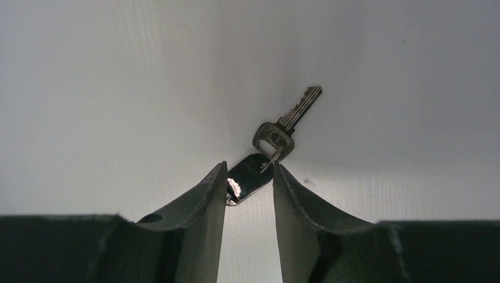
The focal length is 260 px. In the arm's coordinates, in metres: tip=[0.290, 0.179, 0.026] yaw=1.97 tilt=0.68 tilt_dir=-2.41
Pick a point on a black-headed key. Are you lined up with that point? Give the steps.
Black-headed key: pixel (276, 133)
Where the gripper would land, going straight down: (255, 162)
Error right in the picture ≈ 0.012 m
Error up in the picture ≈ 0.019 m
Picture right, in the arm's axes = (cos(yaw), sin(yaw)) = (cos(1.97), sin(1.97)) = (-0.389, 0.921)
Picture up, in the arm's axes = (-sin(yaw), cos(yaw)) = (-0.921, -0.389)
Move = error right × picture right + error up × picture up = 0.012 × (-0.389, 0.921) + 0.019 × (-0.921, -0.389) = (-0.022, 0.004) m
New position = tip + move = (0.290, 0.179) + (-0.022, 0.004) = (0.268, 0.183) m
Length of the move = √((-0.022)² + 0.004²) = 0.022 m
Lined up (within 0.02 m)? 0.022 ≥ 0.02, so no
